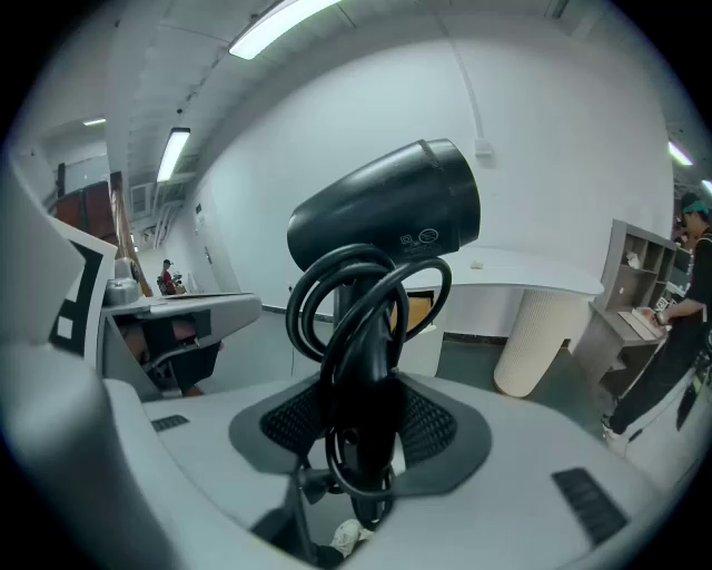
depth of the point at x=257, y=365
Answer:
128.1 centimeters
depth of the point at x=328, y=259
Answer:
9.7 centimeters
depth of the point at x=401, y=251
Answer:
10.2 centimeters
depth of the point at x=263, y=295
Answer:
202.1 centimeters
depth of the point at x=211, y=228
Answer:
201.5 centimeters
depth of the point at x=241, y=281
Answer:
212.9 centimeters
